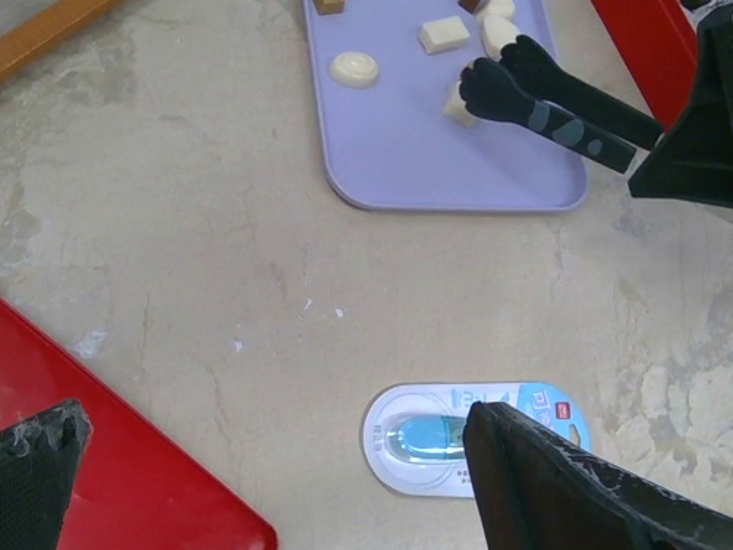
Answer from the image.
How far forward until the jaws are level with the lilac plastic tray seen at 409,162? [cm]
31.3 centimeters
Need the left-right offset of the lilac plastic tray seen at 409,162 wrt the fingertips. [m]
0.073 meters to the right
